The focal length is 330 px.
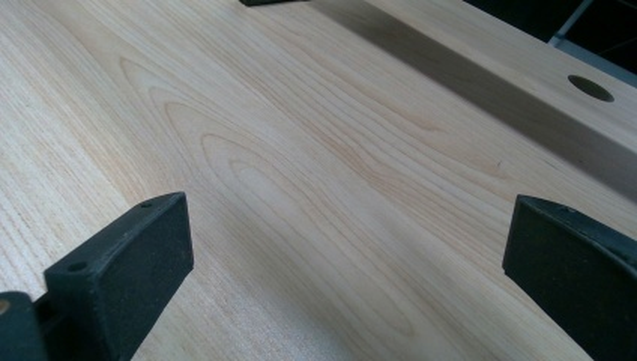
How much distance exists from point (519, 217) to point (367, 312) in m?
0.135

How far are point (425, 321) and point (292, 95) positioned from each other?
0.236 meters

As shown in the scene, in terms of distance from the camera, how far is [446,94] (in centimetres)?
42.0

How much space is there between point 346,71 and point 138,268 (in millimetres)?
364

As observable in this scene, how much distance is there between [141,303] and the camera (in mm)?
70

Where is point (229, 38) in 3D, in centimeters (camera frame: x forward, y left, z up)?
(37.7, 10.3, 16.4)

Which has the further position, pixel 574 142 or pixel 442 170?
pixel 574 142

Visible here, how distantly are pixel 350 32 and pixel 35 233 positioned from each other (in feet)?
1.423

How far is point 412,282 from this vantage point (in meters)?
0.221

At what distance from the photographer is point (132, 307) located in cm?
6.7

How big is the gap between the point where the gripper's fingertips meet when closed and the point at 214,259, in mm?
119

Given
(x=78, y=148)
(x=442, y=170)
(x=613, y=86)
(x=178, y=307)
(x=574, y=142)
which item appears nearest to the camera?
(x=178, y=307)

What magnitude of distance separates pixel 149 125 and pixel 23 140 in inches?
3.07

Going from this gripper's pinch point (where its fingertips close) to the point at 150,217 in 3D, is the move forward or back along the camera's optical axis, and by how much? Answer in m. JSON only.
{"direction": "back", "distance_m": 0.037}

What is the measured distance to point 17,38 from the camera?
0.286 meters

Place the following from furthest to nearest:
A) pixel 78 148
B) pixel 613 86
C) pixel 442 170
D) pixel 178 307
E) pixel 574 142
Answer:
pixel 613 86
pixel 574 142
pixel 442 170
pixel 78 148
pixel 178 307

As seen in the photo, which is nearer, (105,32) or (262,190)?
(262,190)

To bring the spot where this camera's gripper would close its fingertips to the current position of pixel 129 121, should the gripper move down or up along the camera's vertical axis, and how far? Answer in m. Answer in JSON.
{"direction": "up", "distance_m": 0.053}

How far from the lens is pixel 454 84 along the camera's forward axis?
0.444 metres

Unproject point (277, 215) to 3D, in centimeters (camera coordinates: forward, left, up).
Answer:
(23.0, 2.9, -2.5)

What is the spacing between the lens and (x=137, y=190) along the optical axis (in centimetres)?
21.6

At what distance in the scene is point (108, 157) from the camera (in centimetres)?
22.8

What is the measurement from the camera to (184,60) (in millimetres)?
325

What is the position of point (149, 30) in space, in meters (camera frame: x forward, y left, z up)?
(0.346, 0.180, 0.160)

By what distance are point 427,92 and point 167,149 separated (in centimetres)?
31.1

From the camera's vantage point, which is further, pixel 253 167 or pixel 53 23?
pixel 53 23

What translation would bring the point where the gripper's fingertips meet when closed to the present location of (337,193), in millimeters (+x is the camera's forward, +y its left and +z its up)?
(146, -6, -4)
